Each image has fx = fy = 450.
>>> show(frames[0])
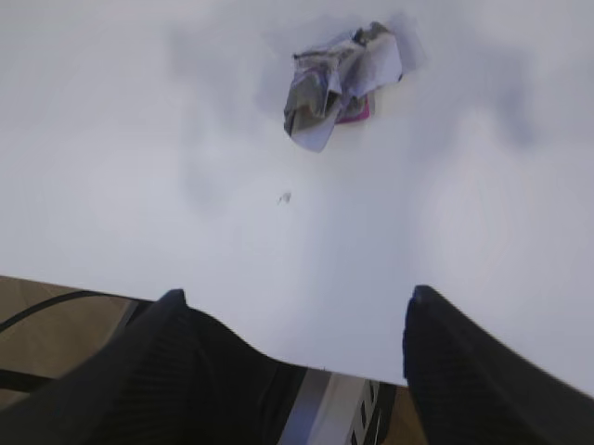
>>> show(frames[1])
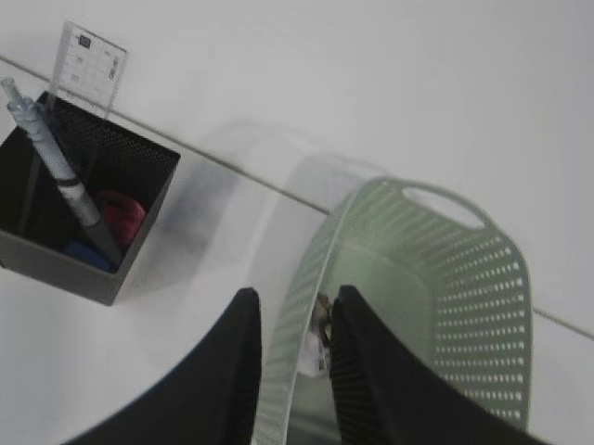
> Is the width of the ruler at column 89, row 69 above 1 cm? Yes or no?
yes
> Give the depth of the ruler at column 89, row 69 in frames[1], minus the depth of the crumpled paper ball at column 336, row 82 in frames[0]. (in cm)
3.3 cm
